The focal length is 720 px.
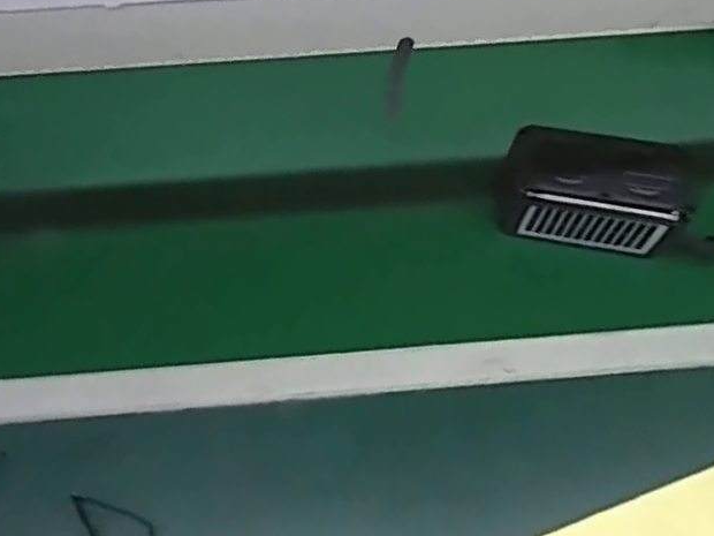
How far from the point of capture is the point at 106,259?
0.847 metres

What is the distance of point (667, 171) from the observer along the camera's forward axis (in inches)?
28.89

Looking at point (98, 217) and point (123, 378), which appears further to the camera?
point (98, 217)

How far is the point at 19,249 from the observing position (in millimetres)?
871

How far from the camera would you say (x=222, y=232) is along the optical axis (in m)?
0.835

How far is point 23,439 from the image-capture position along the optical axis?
2.237ft

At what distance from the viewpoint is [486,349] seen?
763mm

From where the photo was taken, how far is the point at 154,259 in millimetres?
842

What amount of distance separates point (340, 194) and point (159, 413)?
0.318 meters

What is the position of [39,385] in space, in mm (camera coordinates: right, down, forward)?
(-317, 114, 705)

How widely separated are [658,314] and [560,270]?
5.00 inches

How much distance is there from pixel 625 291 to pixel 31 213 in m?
0.751

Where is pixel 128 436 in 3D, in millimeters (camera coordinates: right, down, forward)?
(-222, 158, 695)

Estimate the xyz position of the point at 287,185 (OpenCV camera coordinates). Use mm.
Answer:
(-82, -97, 810)

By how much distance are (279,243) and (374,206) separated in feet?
0.409

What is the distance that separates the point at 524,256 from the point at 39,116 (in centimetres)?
66.6

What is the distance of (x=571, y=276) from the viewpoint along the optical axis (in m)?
0.954

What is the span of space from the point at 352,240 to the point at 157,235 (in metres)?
0.241

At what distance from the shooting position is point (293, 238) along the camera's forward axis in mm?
875
